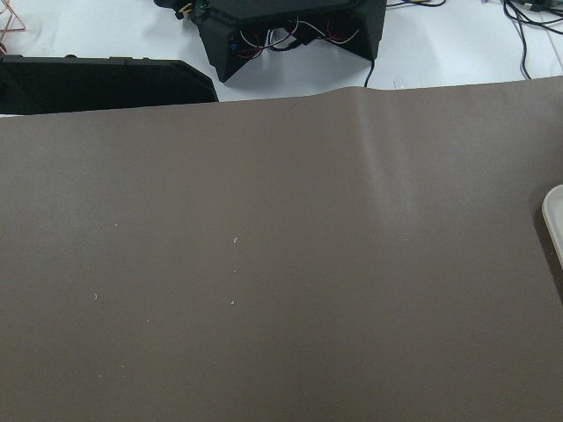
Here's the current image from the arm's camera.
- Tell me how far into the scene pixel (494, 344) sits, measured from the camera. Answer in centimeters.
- 39.6 cm
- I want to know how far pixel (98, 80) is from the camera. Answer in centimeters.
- 56.7 cm
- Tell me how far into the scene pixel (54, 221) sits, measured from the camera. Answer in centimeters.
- 49.9 cm
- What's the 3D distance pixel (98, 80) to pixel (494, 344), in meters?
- 0.582 m
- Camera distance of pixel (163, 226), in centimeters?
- 48.3 cm
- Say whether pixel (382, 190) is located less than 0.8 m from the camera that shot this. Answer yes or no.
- Yes
